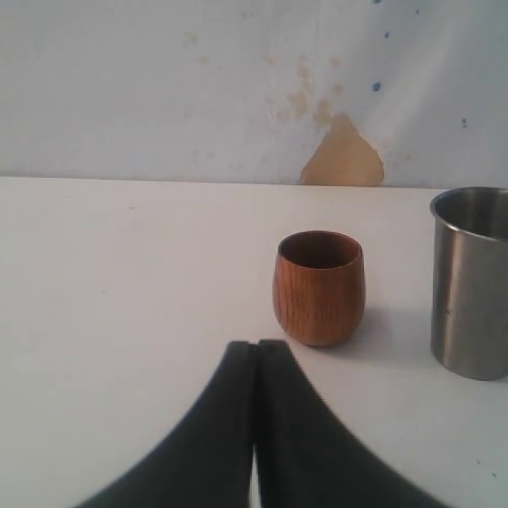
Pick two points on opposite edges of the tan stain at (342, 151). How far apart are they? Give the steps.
Real size ≈ 9.9 cm
Opposite edges: (342, 113), (342, 184)
Apparent size = 184 − 113 = 71 px
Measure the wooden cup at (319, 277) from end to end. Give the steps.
Real size ≈ 9.4 cm
Opposite edges: (319, 231), (319, 346)
Apparent size = 346 − 231 = 115 px
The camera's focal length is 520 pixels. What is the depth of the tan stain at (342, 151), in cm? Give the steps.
Depth = focal length × real size ÷ apparent size = 520 × 9.9 ÷ 71 = 72.5 cm
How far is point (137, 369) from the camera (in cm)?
40.0
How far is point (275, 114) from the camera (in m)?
0.70
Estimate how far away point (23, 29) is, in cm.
68.9
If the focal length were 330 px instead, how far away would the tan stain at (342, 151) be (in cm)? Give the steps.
Depth = focal length × real size ÷ apparent size = 330 × 9.9 ÷ 71 = 46.0 cm
